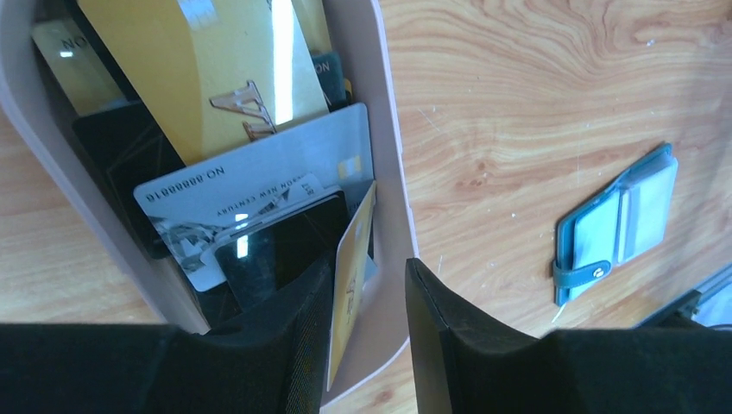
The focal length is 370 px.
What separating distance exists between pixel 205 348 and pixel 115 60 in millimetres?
101

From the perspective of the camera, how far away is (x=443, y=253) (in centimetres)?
24.5

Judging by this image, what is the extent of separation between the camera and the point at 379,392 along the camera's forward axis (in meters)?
0.265

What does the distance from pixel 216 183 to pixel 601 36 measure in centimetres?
26.1

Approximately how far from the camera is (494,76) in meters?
0.211

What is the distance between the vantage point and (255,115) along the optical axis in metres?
0.126

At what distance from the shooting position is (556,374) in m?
0.033

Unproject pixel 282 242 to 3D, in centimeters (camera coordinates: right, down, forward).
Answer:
(-3.7, 1.3, 15.2)

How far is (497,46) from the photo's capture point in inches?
8.04

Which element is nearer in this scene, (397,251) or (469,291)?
(397,251)

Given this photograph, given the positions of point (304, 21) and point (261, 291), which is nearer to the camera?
point (304, 21)

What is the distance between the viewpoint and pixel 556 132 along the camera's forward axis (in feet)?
0.853

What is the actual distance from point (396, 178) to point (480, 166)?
10.2cm

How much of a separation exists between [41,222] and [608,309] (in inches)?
20.24

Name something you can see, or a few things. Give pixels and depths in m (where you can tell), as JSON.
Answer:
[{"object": "small oval white dish", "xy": [390, 129], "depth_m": 0.138}, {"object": "gold card", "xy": [216, 69], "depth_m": 0.114}, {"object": "yellow card", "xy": [352, 276]}, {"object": "teal card holder", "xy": [617, 220], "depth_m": 0.337}, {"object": "silver card", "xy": [259, 177], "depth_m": 0.135}]

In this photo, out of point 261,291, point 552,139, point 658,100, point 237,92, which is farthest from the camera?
point 658,100

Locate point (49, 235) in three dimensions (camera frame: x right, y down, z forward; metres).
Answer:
(-0.115, 0.009, 0.131)

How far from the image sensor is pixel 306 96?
0.132 m
